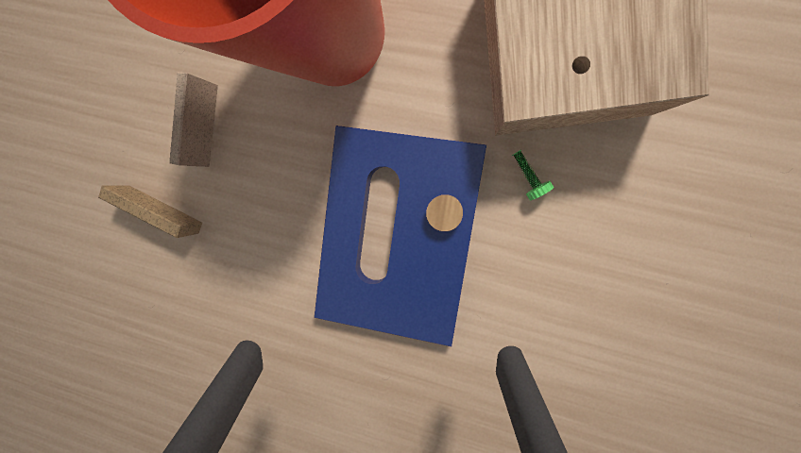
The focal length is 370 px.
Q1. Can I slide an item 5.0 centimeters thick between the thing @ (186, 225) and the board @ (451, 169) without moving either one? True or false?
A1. True

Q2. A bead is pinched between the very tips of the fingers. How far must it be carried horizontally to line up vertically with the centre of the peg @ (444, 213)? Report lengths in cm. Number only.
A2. 5.9

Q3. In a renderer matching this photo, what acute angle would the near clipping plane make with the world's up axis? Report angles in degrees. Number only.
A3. 78

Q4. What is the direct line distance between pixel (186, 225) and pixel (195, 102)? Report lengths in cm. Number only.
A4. 7.7

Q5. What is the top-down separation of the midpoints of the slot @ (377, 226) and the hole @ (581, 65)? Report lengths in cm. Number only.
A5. 12.5

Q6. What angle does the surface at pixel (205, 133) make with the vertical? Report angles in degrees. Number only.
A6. 0

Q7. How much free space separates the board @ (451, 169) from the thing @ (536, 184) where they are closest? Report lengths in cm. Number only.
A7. 1.5

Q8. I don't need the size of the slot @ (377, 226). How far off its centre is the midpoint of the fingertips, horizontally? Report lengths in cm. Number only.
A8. 4.9

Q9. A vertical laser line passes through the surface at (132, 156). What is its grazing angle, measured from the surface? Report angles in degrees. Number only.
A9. 90

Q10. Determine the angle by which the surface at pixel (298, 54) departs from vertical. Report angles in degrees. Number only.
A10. 7

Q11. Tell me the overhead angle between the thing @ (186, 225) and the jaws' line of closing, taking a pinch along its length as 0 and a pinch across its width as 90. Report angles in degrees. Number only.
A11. 23

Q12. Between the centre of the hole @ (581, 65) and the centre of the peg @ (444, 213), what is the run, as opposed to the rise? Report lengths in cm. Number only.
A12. 8.9

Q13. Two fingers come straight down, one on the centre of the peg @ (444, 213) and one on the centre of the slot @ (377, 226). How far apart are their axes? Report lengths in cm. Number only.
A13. 4.1

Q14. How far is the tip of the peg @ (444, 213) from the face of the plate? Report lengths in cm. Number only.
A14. 0.8

